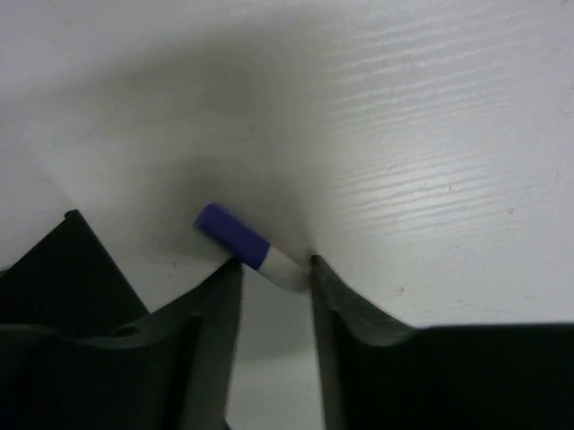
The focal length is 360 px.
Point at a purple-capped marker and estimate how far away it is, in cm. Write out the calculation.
Pixel: (213, 221)
Edges: (244, 262), (262, 237)
Apparent size = √((262 − 244)² + (262 − 237)²) = 31 px
True size ≈ 1.2 cm
Distance = focal length × true size / apparent size = 360 × 1.2 / 31 = 13.9 cm
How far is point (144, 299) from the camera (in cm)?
16.1
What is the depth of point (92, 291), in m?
0.137
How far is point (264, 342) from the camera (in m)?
0.176
